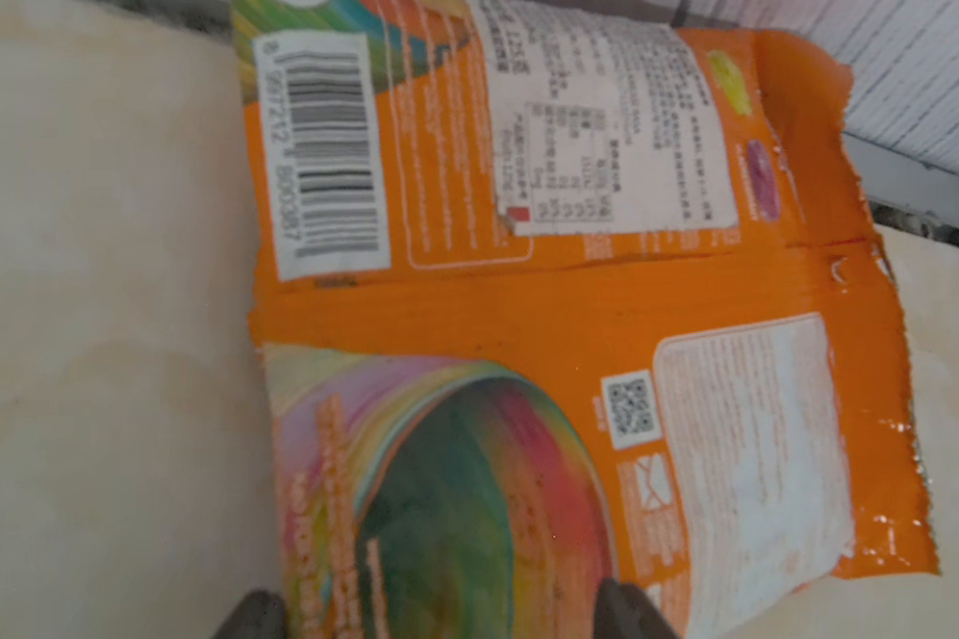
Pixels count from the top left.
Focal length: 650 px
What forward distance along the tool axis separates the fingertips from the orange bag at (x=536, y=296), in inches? ~1.2 in
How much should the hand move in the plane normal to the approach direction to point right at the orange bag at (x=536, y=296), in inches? 0.6 in to the right, 1.2 in up
